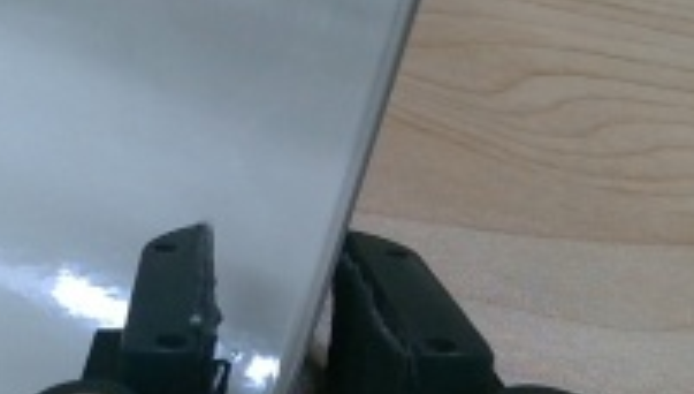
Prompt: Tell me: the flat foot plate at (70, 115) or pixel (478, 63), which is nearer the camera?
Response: Pretty sure it's the flat foot plate at (70, 115).

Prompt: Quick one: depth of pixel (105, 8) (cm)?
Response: About 14.9 centimetres.

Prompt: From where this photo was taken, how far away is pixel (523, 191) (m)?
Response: Somewhere near 0.139 metres.

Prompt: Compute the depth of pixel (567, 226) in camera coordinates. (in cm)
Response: 13.6 centimetres, roughly.

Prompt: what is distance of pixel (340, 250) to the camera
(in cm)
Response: Looks like 9.7 centimetres.

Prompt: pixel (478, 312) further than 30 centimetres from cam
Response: No

